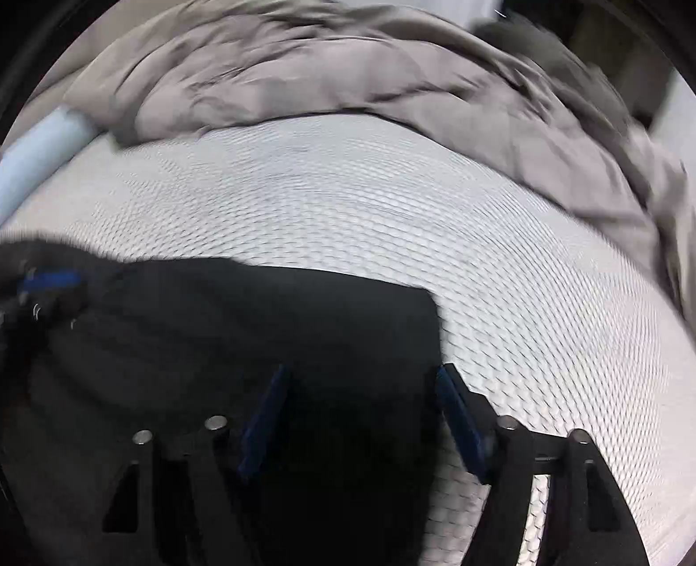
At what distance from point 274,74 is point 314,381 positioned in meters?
0.413

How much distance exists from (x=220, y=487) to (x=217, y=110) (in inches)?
16.53

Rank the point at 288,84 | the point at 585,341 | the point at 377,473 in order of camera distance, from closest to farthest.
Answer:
1. the point at 377,473
2. the point at 585,341
3. the point at 288,84

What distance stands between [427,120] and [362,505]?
1.376 ft

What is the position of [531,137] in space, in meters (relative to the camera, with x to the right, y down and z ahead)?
(0.262, -0.217, 0.285)

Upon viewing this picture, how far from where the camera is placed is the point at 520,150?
289mm

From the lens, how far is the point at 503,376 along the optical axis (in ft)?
0.393

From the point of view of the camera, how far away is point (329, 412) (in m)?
0.115

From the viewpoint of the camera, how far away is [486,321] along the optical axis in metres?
0.141

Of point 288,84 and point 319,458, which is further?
point 288,84

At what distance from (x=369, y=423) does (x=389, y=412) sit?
0.011 metres

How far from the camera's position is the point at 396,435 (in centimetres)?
10.9

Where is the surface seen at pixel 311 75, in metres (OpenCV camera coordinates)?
(-0.058, -0.308, 0.313)

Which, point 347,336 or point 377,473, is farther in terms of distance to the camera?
point 347,336

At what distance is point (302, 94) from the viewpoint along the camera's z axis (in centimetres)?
32.1

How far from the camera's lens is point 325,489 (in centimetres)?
9.2

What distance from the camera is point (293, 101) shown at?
32.1 centimetres

